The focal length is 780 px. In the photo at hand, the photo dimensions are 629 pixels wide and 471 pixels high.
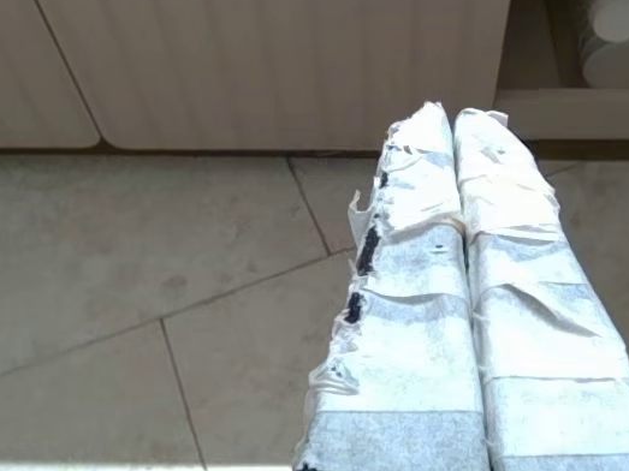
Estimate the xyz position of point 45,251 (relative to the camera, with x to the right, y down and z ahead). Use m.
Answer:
(-0.294, 0.017, 0.896)

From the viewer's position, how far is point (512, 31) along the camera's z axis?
2.911 feet

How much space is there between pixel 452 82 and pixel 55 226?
47.3cm

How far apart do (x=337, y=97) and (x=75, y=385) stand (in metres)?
0.39

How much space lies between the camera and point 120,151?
3.145 feet

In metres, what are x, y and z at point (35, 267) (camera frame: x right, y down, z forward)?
(-0.302, 0.034, 0.888)

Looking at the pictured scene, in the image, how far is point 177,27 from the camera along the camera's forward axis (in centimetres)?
72.8

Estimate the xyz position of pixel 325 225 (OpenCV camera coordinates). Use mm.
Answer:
(14, -12, 887)

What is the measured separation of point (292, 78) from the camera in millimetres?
779

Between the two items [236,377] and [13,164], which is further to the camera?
[13,164]

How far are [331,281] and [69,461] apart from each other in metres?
0.31

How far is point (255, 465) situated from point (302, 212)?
0.934 feet

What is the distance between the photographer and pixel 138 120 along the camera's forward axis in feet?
2.80

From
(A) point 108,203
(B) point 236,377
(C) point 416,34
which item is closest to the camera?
(C) point 416,34

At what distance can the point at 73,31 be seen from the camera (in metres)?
0.74

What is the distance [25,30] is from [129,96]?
0.391 feet

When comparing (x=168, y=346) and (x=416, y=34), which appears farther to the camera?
(x=168, y=346)

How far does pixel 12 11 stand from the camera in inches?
28.51

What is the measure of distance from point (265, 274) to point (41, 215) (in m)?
0.27

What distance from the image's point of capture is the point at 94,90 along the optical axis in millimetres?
816

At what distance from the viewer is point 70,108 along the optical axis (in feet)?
2.77

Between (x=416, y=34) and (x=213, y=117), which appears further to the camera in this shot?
(x=213, y=117)

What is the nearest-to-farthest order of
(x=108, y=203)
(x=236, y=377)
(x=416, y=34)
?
(x=416, y=34) → (x=236, y=377) → (x=108, y=203)
